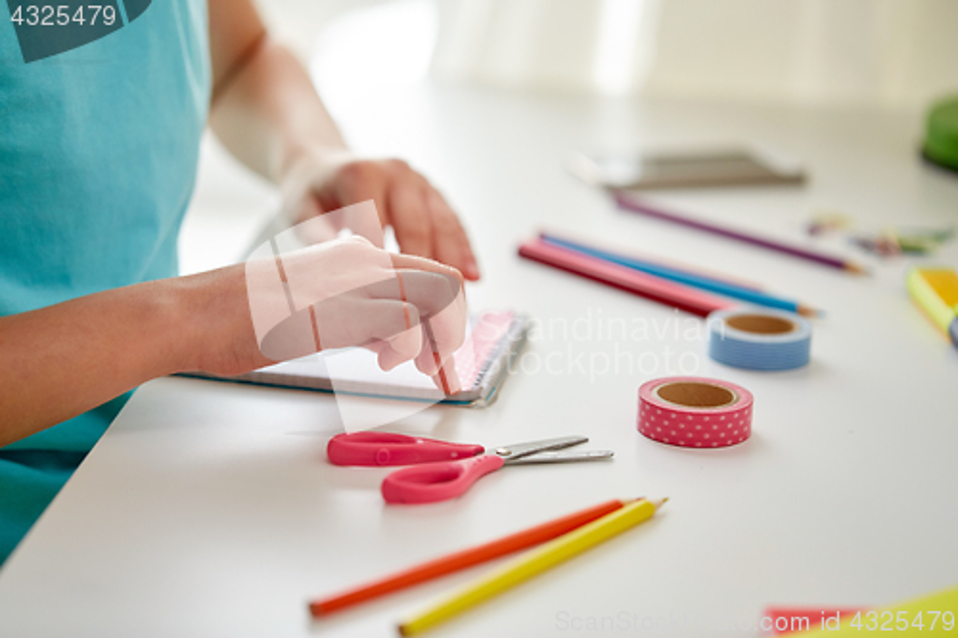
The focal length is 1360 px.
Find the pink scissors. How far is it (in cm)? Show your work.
Location: (443, 462)
Opposite edges: (332, 462), (612, 455)
Apparent size = √((612 − 332)² + (462 − 455)²) = 280 px
True size ≈ 12.1 cm
Depth = focal length × true size ÷ apparent size = 1360 × 12.1 ÷ 280 = 58.8 cm
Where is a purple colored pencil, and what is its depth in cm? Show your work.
Location: (736, 234)
Opposite edges: (615, 200), (866, 271)
Apparent size = √((866 − 615)² + (271 − 200)²) = 261 px
True size ≈ 19.0 cm
Depth = focal length × true size ÷ apparent size = 1360 × 19.0 ÷ 261 = 99.0 cm
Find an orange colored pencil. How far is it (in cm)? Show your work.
Location: (462, 558)
Opposite edges: (313, 612), (631, 501)
Apparent size = √((631 − 313)² + (612 − 501)²) = 337 px
True size ≈ 12.9 cm
Depth = focal length × true size ÷ apparent size = 1360 × 12.9 ÷ 337 = 52.1 cm
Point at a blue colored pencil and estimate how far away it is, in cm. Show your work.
Location: (683, 276)
Opposite edges: (541, 236), (817, 313)
Apparent size = √((817 − 541)² + (313 − 236)²) = 287 px
True size ≈ 16.8 cm
Depth = focal length × true size ÷ apparent size = 1360 × 16.8 ÷ 287 = 79.6 cm
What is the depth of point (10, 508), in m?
0.651
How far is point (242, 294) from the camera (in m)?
0.628
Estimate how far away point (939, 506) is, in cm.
57.4
